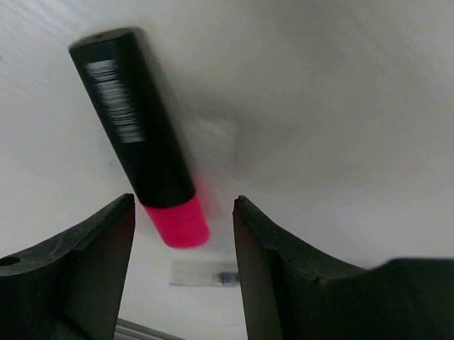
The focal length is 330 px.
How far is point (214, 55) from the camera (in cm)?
11.8
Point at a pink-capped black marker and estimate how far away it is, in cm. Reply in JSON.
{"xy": [142, 136], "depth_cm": 12.3}
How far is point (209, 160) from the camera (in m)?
0.149
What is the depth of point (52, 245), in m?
0.089
